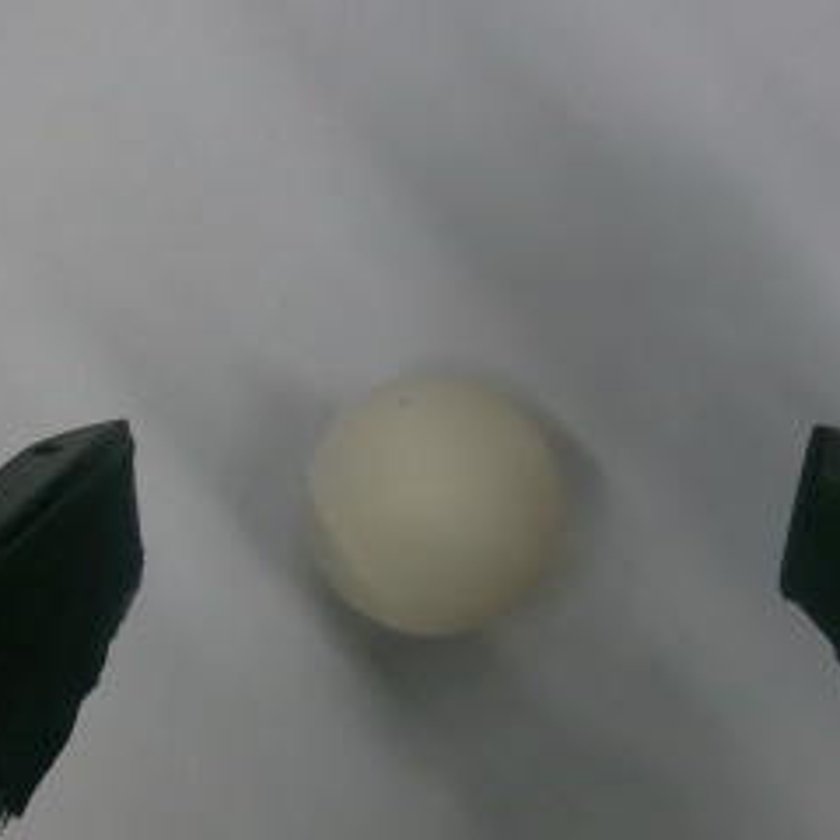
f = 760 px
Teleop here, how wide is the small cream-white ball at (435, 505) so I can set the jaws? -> Something like 0.038 m.
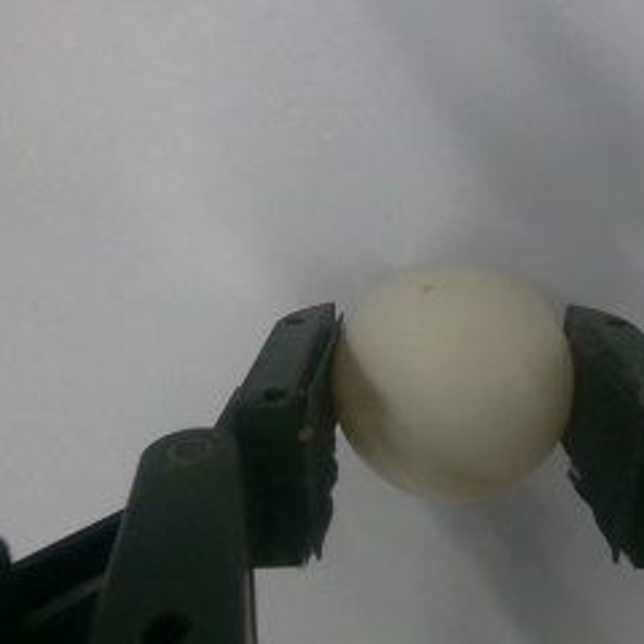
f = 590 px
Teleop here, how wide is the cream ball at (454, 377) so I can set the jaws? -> Something like 0.032 m.
